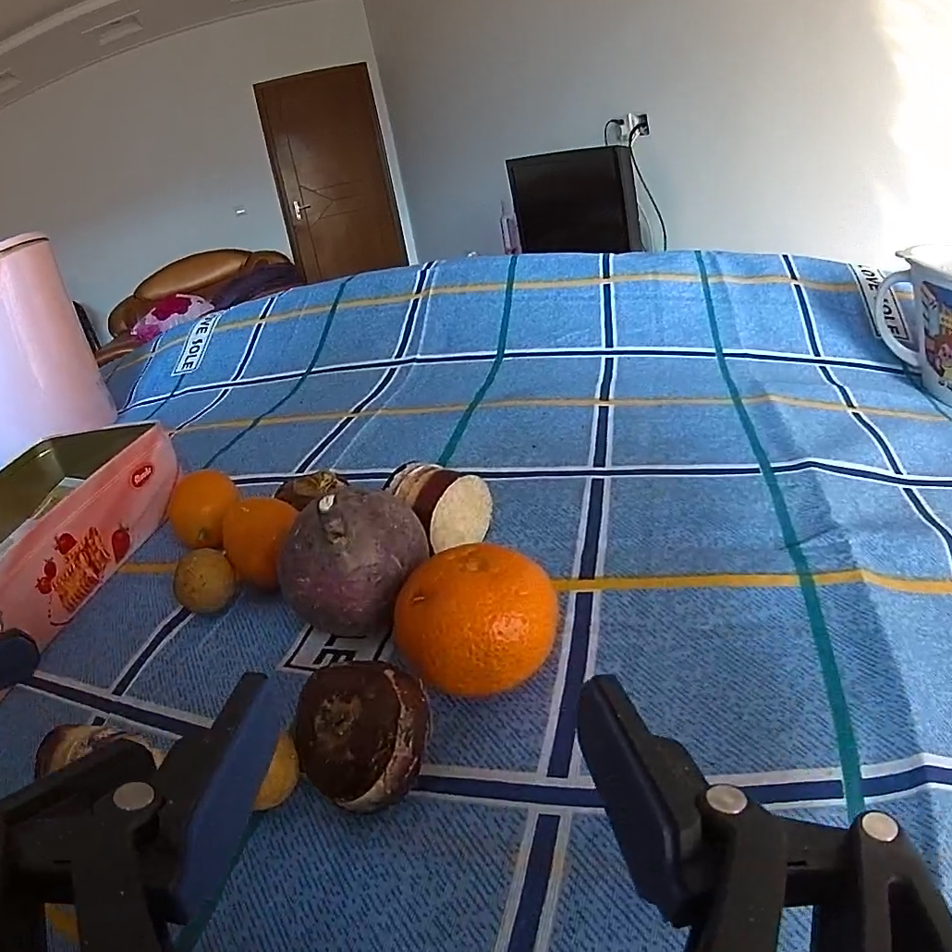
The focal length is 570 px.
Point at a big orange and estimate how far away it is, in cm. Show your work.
Pixel: (477, 610)
Endpoints: (394, 619), (557, 619)
Size in pixels = 557 − 394 = 163 px
Actual size ≈ 4.5 cm
Distance = focal length × actual size ÷ size in pixels = 570 × 4.5 ÷ 163 = 15.7 cm
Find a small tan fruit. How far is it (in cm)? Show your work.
Pixel: (205, 577)
Endpoints: (204, 548), (204, 613)
Size in pixels = 613 − 548 = 65 px
Actual size ≈ 2.5 cm
Distance = focal length × actual size ÷ size in pixels = 570 × 2.5 ÷ 65 = 21.9 cm
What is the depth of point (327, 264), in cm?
405.5
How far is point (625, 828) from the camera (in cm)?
8.0
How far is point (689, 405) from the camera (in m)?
0.286
